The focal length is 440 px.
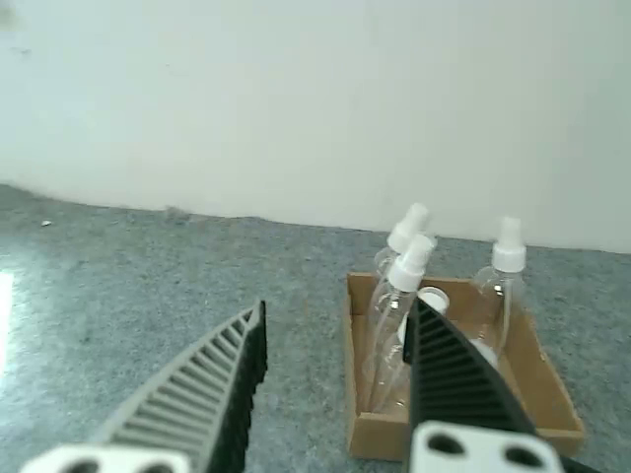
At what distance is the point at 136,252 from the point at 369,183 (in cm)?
30.5

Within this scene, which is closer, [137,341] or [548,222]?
[137,341]

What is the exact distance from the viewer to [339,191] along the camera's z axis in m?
0.607

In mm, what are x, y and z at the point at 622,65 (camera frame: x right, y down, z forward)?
(332, -188, 477)

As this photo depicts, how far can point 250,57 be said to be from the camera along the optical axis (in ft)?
1.637

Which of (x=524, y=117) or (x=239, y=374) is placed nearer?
(x=239, y=374)

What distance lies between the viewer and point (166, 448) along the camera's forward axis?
7.7 centimetres

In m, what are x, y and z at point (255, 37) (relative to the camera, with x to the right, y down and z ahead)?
(-0.063, -0.219, 0.484)

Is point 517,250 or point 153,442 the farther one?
point 517,250

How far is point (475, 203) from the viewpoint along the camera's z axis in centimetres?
60.6

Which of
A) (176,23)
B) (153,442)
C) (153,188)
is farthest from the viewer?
(153,188)

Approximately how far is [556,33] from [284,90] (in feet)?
0.968

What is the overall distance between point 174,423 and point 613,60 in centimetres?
57.0

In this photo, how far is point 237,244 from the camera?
53.6 centimetres

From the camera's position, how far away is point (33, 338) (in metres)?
0.400

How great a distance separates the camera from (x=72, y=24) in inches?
19.64

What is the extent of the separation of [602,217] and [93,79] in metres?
0.679

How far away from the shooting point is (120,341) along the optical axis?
0.413m

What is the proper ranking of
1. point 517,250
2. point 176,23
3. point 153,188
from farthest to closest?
point 153,188 > point 176,23 > point 517,250

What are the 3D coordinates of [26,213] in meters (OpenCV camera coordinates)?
(-0.356, -0.033, 0.552)

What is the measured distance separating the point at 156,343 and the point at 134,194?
291mm

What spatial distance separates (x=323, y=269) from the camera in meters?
0.508

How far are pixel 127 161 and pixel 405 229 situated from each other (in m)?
0.426
